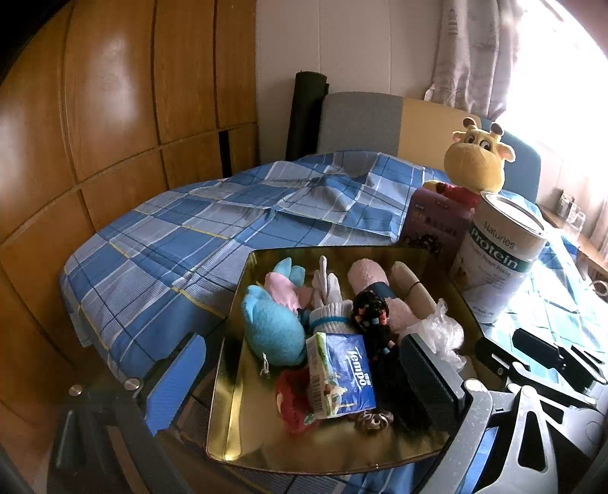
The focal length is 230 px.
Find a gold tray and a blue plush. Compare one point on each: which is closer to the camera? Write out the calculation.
Gold tray: pixel (246, 434), depth ≈ 17.6 cm
Blue plush: pixel (273, 330), depth ≈ 20.9 cm
Compare the depths: 17.6 < 20.9
Closer to the camera: gold tray
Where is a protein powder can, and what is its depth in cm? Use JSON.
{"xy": [478, 263], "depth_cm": 25.0}
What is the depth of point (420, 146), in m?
0.816
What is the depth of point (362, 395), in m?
0.168
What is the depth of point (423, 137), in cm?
79.5
